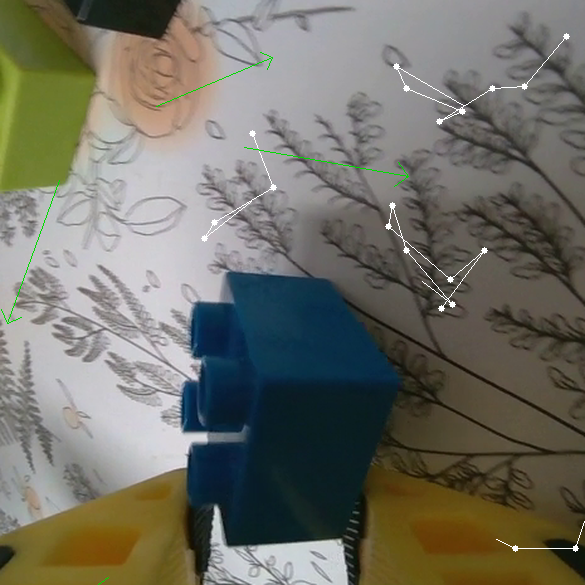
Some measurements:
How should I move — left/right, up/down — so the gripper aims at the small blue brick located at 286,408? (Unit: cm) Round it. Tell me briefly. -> Shift 0 cm right and 3 cm up.
